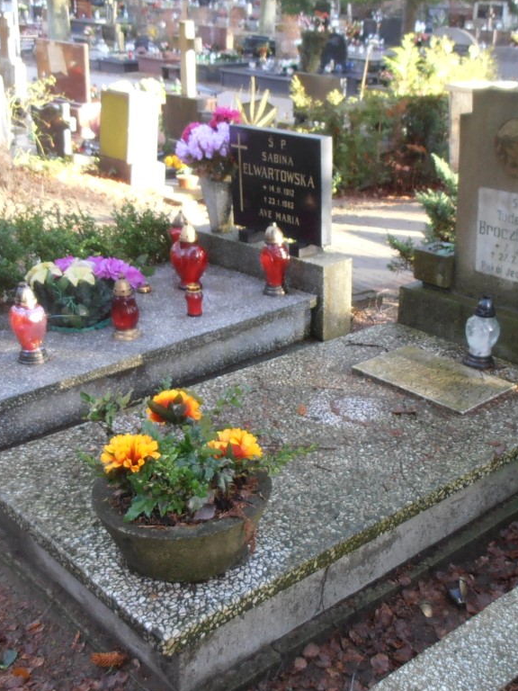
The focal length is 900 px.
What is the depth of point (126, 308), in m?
3.468
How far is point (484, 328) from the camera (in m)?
3.260
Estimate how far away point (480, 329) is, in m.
3.260
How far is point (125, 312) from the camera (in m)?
3.468
